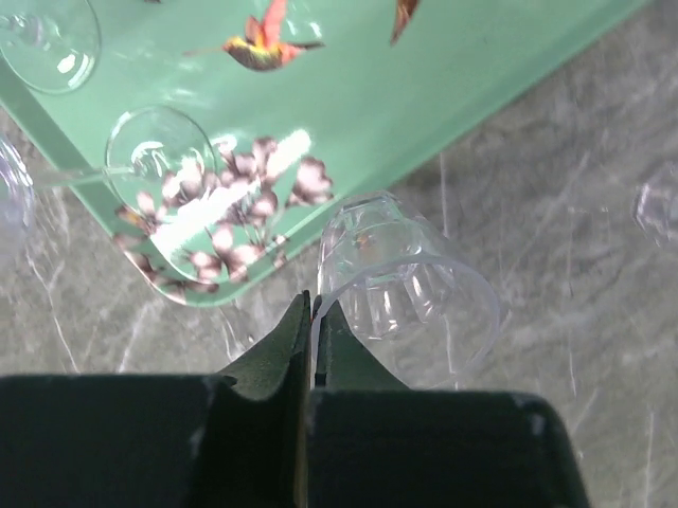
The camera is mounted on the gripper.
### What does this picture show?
Your dark gripper is at the rim of a clear cup above a grey marbled surface, beside a green tray decorated with birds and flowers, with other clear glassware around.

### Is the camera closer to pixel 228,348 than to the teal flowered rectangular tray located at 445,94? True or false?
false

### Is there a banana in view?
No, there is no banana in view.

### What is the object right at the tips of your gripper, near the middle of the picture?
A clear, transparent cup

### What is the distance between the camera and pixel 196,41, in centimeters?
In this image, the depth of pixel 196,41 is roughly 24.3 centimetres.

